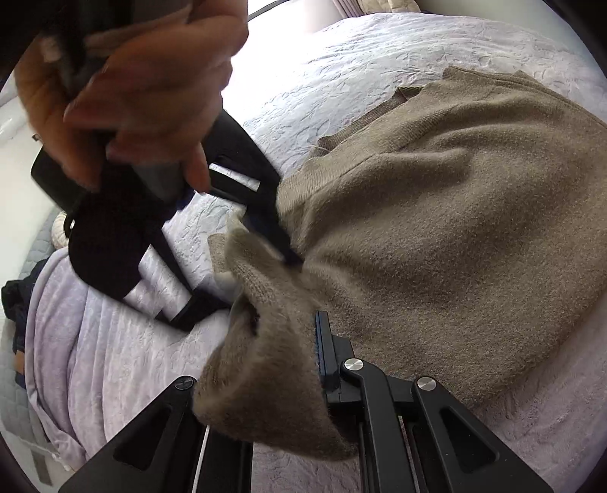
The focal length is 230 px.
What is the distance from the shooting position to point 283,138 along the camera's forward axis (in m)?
0.37

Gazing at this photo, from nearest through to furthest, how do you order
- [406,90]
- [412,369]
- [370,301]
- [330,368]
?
[330,368] < [412,369] < [370,301] < [406,90]

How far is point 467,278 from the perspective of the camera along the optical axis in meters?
0.13

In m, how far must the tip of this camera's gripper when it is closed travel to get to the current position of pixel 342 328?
0.04

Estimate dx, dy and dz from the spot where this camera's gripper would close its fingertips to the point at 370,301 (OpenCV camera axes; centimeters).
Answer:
(4.5, -0.4, 2.7)

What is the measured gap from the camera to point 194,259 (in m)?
0.34

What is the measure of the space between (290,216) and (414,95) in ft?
0.79

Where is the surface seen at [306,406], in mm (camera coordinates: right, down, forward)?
(0, 47, 64)

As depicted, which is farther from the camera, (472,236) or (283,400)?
(472,236)

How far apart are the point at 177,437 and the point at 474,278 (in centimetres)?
17.7

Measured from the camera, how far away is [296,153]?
325 millimetres

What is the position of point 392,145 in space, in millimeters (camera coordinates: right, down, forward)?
(89, -116, 210)

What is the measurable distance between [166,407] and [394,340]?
0.441 ft

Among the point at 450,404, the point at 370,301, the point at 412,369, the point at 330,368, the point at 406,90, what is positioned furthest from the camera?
the point at 406,90

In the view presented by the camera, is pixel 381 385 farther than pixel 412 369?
No

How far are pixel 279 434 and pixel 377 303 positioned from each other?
0.380 ft

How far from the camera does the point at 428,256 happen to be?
146 mm

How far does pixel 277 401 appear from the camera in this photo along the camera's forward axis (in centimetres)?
6.1

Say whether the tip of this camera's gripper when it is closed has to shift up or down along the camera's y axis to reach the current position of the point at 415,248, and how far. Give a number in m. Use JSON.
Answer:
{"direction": "up", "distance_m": 0.041}

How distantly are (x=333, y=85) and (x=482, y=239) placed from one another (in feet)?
1.37

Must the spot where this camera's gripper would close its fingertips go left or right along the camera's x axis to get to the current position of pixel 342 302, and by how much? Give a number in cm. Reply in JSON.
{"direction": "right", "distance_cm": 2.7}

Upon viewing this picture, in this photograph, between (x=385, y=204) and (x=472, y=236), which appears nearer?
(x=472, y=236)

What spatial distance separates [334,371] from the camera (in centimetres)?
7.6

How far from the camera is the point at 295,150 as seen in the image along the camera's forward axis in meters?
0.33

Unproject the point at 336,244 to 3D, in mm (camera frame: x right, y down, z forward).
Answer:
(26, -11, 195)

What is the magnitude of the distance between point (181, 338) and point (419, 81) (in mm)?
503

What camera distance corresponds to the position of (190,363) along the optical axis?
22.5 cm
